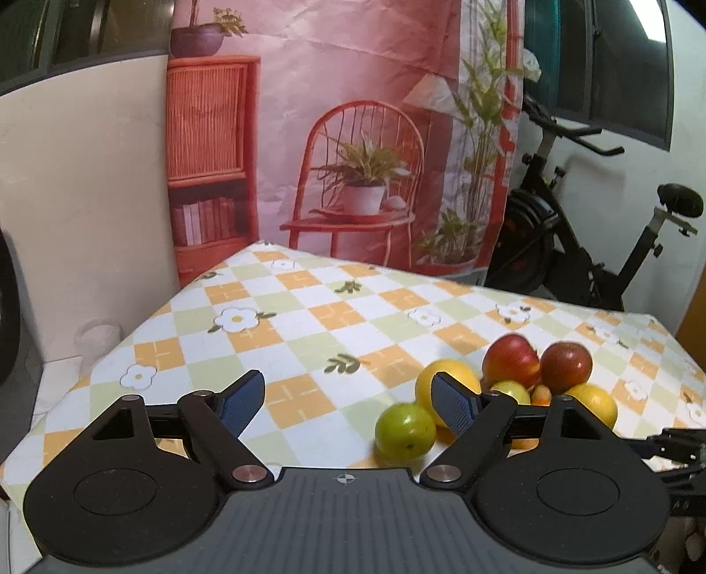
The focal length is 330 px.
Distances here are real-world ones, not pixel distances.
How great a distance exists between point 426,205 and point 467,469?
1065 millimetres

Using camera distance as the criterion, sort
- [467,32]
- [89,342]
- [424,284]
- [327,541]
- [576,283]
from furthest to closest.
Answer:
1. [576,283]
2. [89,342]
3. [467,32]
4. [424,284]
5. [327,541]

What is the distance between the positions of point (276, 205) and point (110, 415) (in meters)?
0.774

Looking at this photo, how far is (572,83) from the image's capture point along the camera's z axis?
116.5 cm

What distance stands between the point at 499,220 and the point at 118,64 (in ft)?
4.930

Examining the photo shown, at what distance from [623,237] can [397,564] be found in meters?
1.602

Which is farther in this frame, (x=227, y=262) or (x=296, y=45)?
(x=296, y=45)

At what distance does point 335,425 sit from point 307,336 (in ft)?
0.417

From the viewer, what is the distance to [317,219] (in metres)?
0.877

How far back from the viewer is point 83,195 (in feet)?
2.395

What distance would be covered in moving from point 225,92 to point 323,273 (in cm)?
48.0

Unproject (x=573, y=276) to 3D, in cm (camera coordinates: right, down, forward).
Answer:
(90.7, -8.7, 109.1)

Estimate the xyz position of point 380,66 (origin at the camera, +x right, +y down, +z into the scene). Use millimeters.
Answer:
(91, -624, 731)

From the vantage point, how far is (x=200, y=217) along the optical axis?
70.0cm

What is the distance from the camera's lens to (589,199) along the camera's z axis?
46.04 inches

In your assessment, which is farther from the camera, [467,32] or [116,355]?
[467,32]

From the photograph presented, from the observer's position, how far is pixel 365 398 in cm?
29.2

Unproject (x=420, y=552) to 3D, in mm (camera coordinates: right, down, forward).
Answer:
(12, 40, 39)

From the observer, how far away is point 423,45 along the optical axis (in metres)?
0.746

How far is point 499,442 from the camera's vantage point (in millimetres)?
74

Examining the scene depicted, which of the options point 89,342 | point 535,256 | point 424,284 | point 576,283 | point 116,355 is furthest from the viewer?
point 535,256

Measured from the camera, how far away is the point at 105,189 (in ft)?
2.504
